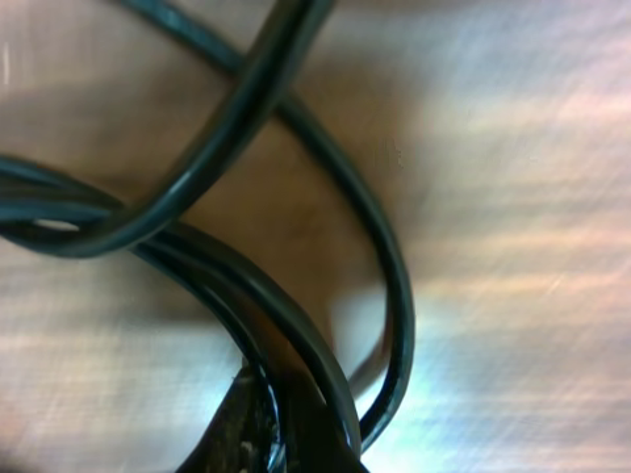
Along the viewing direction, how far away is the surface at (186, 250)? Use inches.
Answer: 3.2
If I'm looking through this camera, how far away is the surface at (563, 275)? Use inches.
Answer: 3.5
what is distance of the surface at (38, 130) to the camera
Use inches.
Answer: 3.0
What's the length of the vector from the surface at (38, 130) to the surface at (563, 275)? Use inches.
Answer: 4.2
